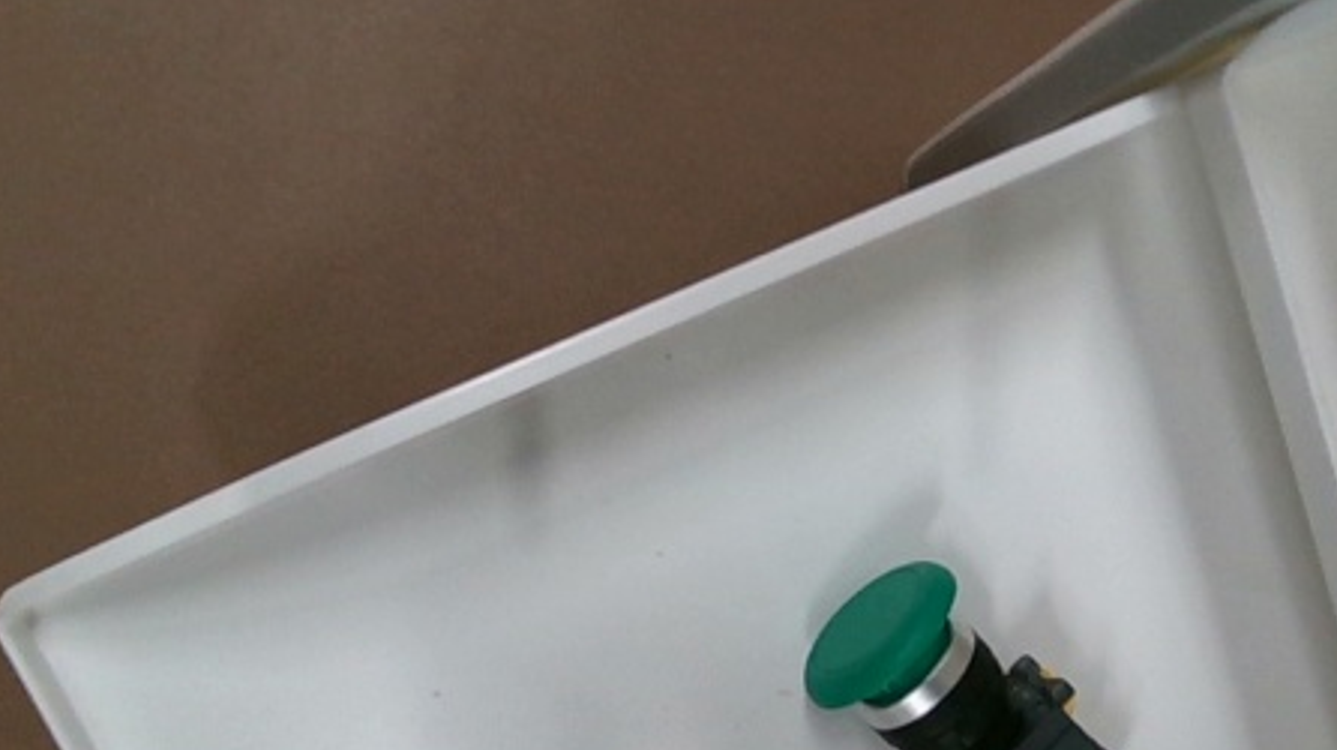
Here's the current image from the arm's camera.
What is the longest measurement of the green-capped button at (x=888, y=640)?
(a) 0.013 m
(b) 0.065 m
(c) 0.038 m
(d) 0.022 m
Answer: c
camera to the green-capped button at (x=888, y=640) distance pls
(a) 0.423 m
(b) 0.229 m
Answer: b
